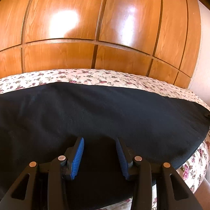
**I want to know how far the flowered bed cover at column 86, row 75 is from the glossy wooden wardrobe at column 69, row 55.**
Best guess: 18.2 cm.

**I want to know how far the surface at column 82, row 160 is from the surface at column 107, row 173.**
Best guess: 3.3 cm.

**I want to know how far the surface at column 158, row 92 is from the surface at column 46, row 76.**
Best guess: 45.6 cm.

